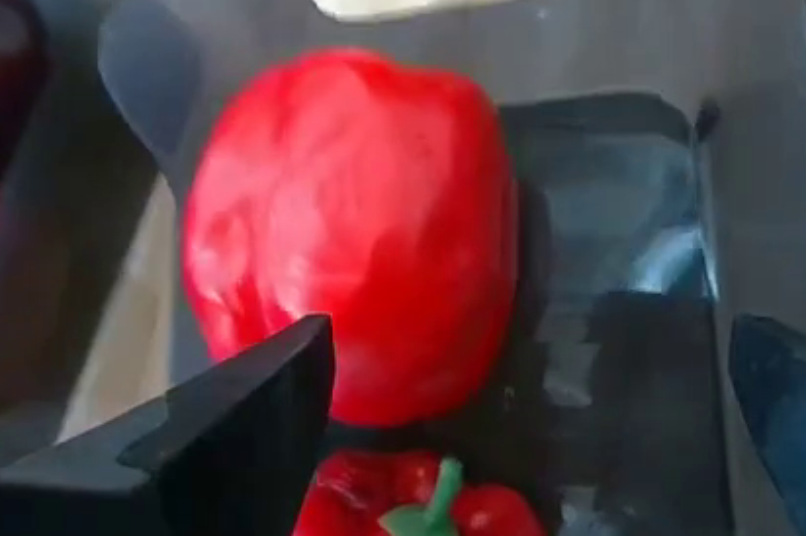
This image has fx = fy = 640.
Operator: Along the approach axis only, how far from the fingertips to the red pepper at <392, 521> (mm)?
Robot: It's 14 millimeters.
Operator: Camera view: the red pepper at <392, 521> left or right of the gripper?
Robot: Left.
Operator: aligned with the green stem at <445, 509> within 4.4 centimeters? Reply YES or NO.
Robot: NO
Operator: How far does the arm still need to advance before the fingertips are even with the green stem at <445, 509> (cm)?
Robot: 1.9 centimeters or so.
